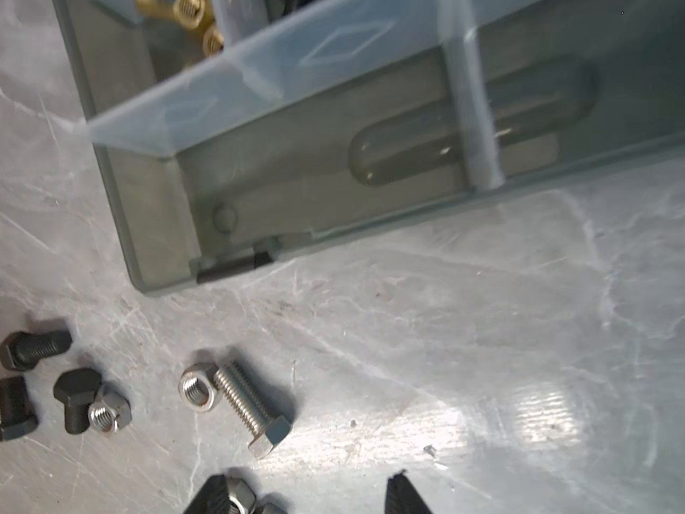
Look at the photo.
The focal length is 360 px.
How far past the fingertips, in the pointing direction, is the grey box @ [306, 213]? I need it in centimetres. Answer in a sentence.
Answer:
The forward offset of the grey box @ [306, 213] from the gripper's fingertips along the gripper's pointing direction is 11.5 centimetres.
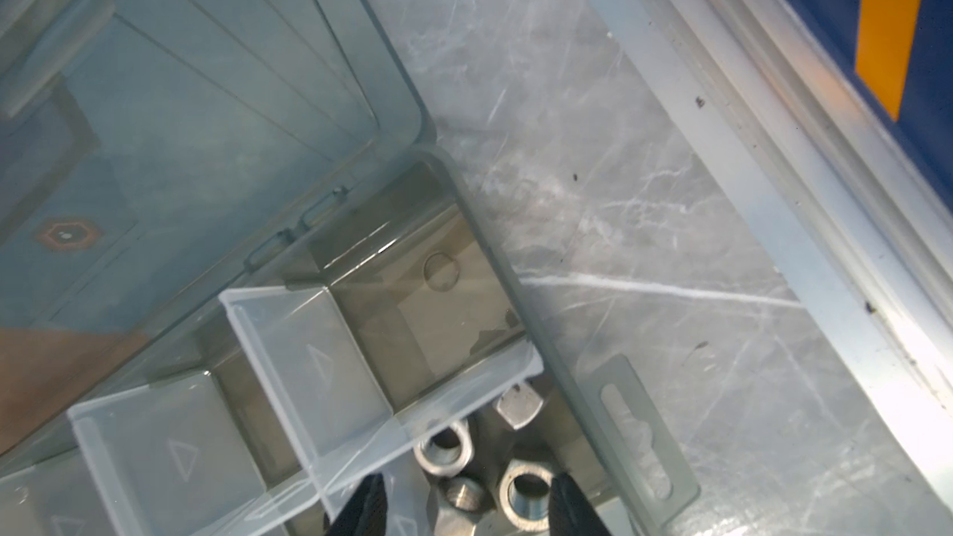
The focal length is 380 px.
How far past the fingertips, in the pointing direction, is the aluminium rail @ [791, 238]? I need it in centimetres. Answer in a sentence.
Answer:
The forward offset of the aluminium rail @ [791, 238] from the gripper's fingertips along the gripper's pointing direction is 7.5 centimetres.
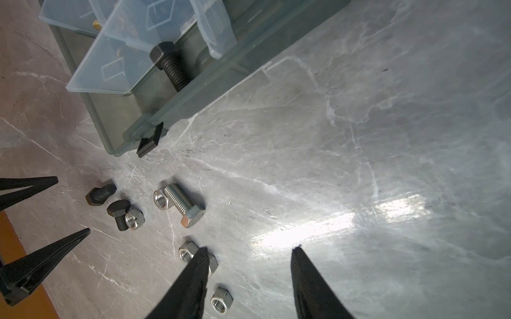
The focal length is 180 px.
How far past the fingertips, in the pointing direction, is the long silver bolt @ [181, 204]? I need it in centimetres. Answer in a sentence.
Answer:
The forward offset of the long silver bolt @ [181, 204] from the gripper's fingertips along the gripper's pointing direction is 9.2 centimetres.
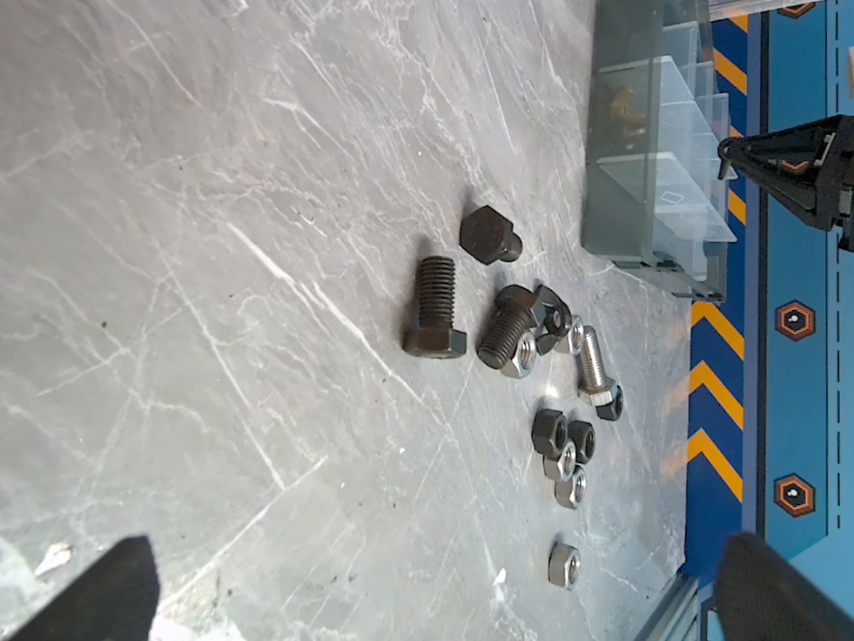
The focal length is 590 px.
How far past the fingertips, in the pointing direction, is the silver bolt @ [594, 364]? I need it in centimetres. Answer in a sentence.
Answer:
The forward offset of the silver bolt @ [594, 364] from the gripper's fingertips along the gripper's pointing direction is 26.2 centimetres.
